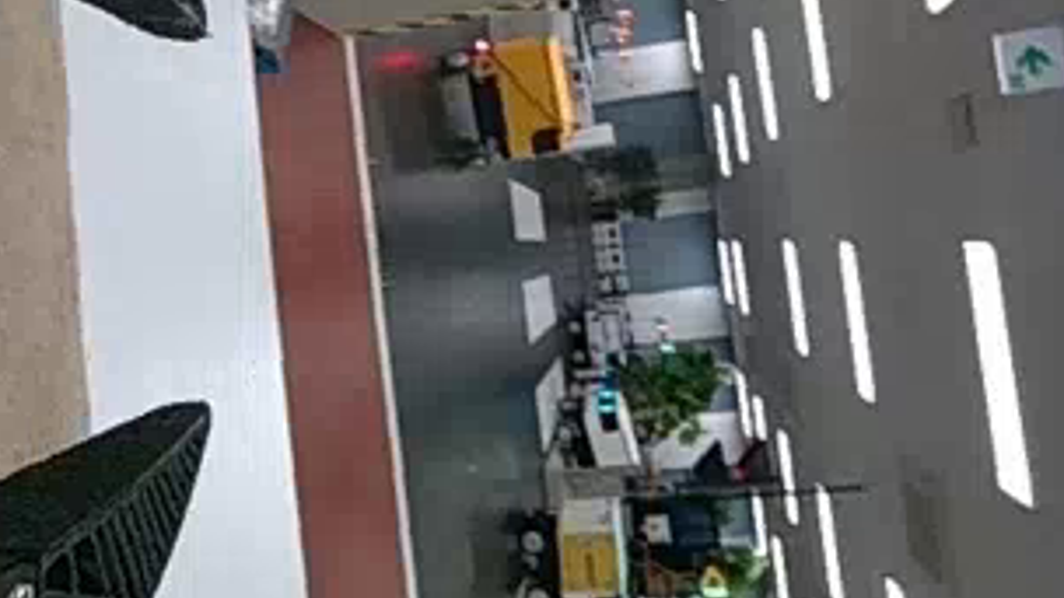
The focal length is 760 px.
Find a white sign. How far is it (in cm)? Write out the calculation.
Position in the image: (1034, 61)
Endpoints: (1029, 30), (1039, 92)
Size in pixels = sqrt((1039 - 1029)^2 + (92 - 30)^2) = 63 px
Real size ≈ 22.7 cm
Depth = focal length * real size / size in pixels = 760 * 22.7 / 63 = 273.8 cm
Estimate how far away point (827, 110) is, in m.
6.25
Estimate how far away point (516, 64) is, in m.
4.70
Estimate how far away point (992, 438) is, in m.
3.82
